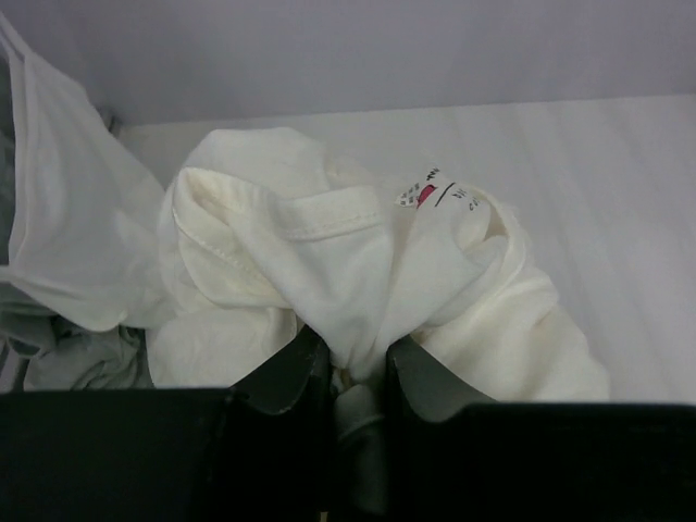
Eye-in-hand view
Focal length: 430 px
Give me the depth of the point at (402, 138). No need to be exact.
Looks like 65 centimeters.
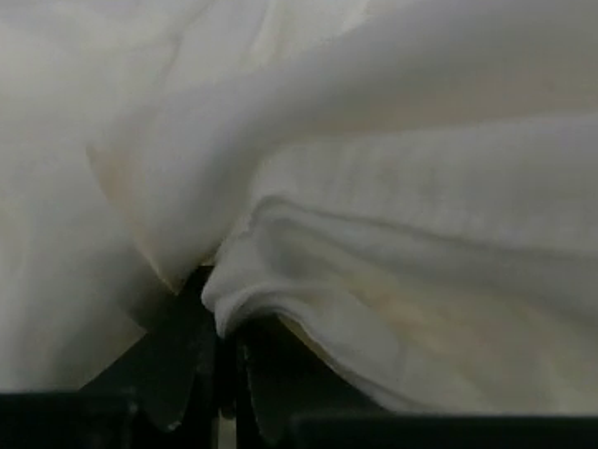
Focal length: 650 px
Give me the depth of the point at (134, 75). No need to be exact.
Looks like 22 centimeters.
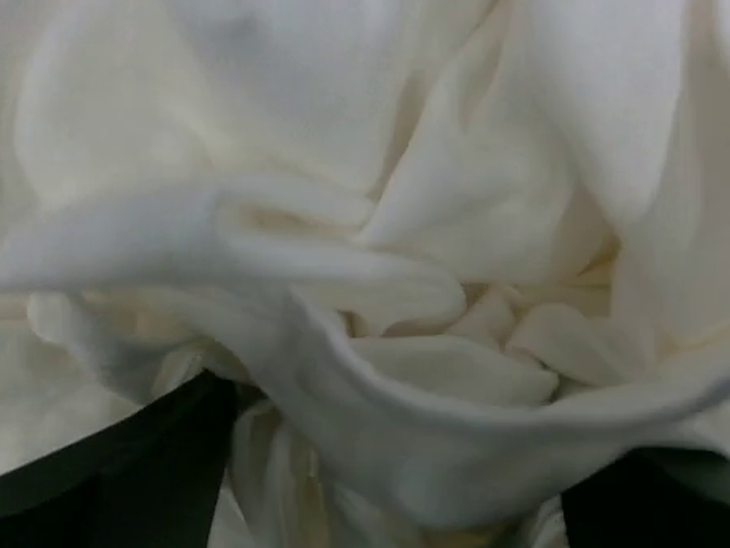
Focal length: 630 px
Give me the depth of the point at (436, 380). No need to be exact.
Looks like 10 centimeters.
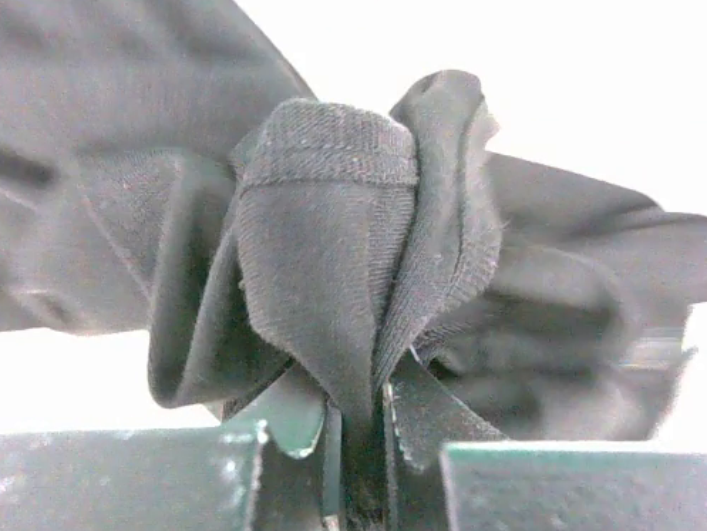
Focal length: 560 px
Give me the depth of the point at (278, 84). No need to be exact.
Looks like 18 centimeters.
